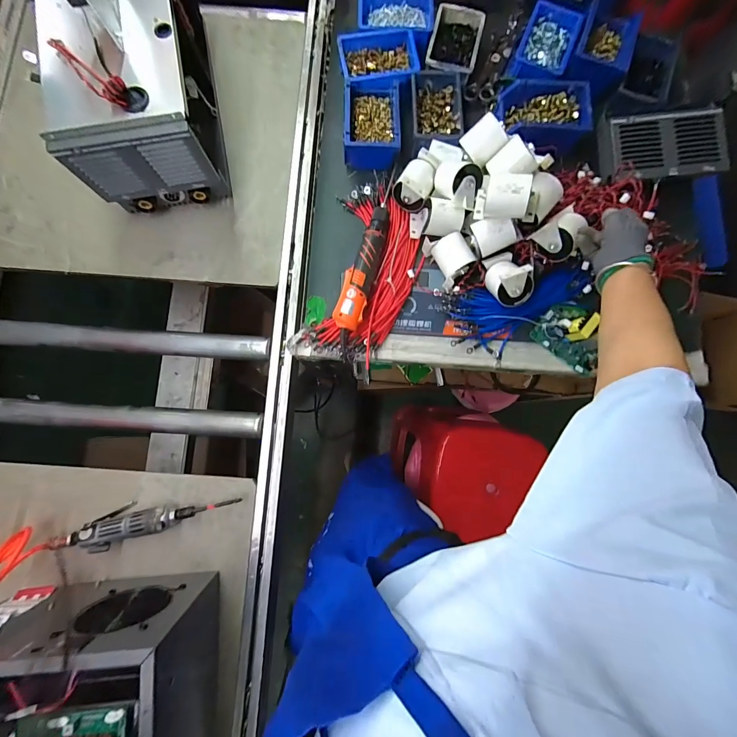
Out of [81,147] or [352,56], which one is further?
[352,56]

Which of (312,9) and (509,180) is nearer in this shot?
(509,180)

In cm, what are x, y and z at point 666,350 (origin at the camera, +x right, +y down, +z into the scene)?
(27.9, -1.7, 32.1)

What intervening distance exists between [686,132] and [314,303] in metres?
0.750

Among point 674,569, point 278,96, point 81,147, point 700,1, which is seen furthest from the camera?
point 700,1

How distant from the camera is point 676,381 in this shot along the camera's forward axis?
289mm

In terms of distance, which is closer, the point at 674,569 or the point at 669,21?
the point at 674,569

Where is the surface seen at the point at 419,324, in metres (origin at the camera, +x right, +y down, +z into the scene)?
(0.096, -0.082, 0.640)

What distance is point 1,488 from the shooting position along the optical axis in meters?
0.566

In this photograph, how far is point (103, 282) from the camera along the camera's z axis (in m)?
1.249

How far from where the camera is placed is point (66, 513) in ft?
1.984

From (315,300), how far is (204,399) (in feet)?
1.459

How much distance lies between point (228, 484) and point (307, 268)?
16.37 inches

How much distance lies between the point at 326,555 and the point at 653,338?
0.539m

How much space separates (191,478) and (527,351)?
64.9 cm

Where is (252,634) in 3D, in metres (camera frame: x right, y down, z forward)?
(-0.196, 0.447, 0.578)

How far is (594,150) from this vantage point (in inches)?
27.30

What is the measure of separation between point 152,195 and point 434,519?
789 mm

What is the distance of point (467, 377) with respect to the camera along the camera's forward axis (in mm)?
1022

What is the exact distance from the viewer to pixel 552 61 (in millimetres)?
680

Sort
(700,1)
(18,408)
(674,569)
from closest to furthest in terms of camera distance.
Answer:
(674,569), (18,408), (700,1)

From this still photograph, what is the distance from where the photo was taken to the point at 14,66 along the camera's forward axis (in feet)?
2.335

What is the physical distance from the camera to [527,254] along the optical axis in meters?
0.621
